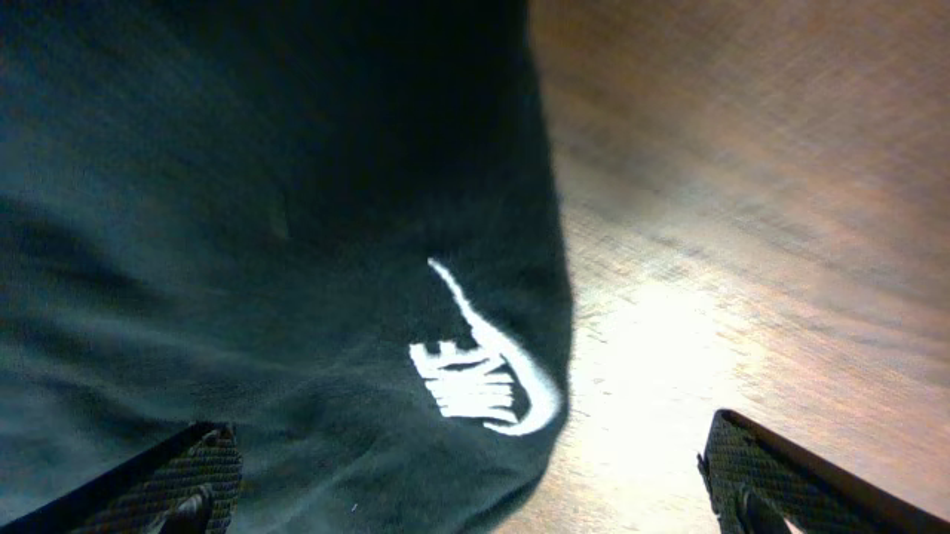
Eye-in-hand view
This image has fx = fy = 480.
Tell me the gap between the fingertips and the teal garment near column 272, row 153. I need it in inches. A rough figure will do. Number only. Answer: 3
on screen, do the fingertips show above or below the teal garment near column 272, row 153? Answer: below
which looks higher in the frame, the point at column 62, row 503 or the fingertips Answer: the fingertips
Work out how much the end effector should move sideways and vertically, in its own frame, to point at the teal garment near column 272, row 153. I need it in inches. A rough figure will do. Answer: left: 2, then up: 2
